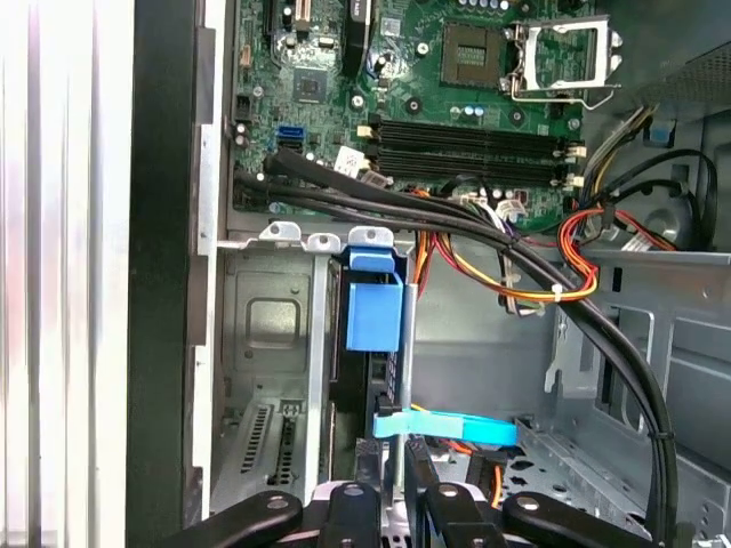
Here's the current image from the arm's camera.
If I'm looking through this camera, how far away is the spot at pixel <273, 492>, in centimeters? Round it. 11 centimeters
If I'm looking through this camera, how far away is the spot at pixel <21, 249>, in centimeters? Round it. 30 centimeters
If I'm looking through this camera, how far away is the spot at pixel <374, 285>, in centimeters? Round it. 17 centimeters
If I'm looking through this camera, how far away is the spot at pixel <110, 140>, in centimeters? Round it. 30 centimeters
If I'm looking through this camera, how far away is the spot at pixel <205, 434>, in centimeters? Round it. 16 centimeters
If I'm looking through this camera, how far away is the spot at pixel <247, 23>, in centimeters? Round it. 29 centimeters
